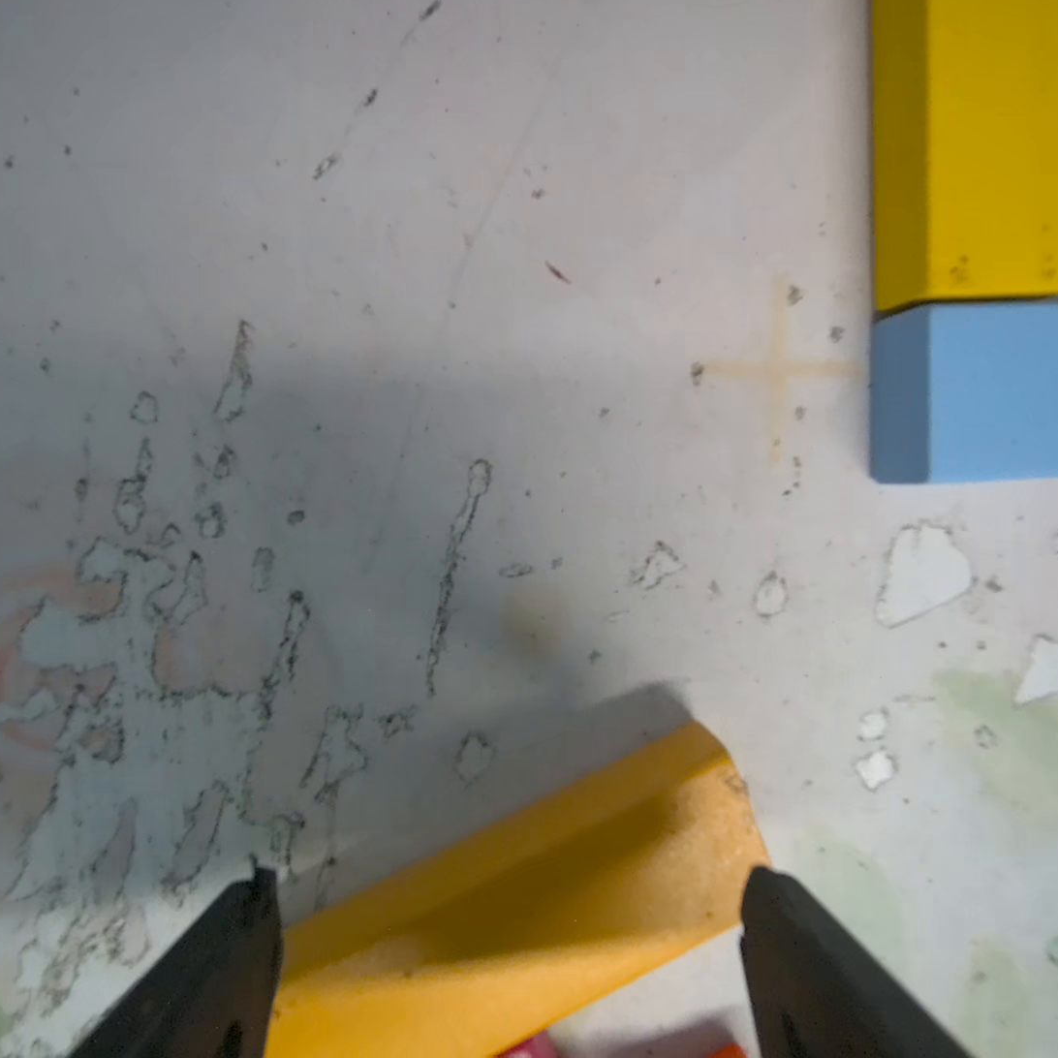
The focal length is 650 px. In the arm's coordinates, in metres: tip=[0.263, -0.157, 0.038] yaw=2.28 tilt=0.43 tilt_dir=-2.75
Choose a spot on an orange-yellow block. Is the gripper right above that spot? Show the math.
Orange-yellow block: at (537, 901)
Spot straight below the gripper: (492, 792)
Offset right in the image ≈ 0.007 m
Offset up in the image ≈ -0.014 m
Image right, in the arm's axes = (cos(yaw), sin(yaw)) = (cos(2.28), sin(2.28)) = (-0.651, 0.759)
Image up, in the arm's axes = (-sin(yaw), cos(yaw)) = (-0.759, -0.651)
Move = offset right · image right + offset up · image up = 0.007 · (-0.651, 0.759) + (-0.014) · (-0.759, -0.651) = (0.006, 0.014) m
Target = tip + move = (0.263, -0.157) + (0.006, 0.014) = (0.269, -0.143) m
Distance to move = √(0.006² + 0.014²) = 0.015 m
Lined up (within 0.02 m)? 0.015 < 0.02, so yes
